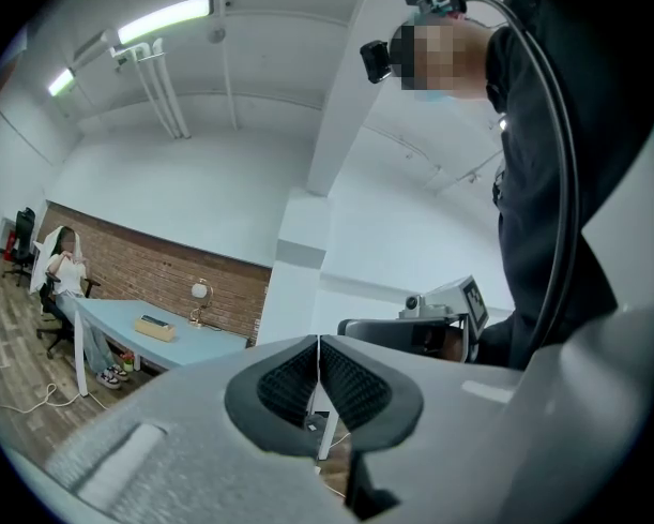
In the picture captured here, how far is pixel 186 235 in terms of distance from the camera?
126.1 cm

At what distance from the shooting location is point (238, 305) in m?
1.413

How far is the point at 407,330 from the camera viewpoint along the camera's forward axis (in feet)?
0.420

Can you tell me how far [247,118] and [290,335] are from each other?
8.725 feet

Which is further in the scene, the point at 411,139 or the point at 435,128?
the point at 411,139

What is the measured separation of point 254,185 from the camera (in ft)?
5.098

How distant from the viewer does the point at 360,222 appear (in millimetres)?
1794

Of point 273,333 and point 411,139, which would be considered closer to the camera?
point 273,333

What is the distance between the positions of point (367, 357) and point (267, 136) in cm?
252.4

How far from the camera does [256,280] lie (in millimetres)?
1510

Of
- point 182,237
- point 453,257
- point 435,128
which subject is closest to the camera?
point 182,237

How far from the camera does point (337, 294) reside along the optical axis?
164.7 centimetres

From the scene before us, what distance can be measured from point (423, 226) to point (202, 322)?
288.5cm

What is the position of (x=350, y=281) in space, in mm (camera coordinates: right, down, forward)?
(244, 200, 1655)

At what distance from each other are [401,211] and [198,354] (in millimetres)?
2526

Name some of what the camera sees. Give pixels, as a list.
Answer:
- tissue holder (154, 327)

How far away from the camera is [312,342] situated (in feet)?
0.322

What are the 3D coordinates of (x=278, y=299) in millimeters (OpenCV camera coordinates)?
(-413, 325, 1337)
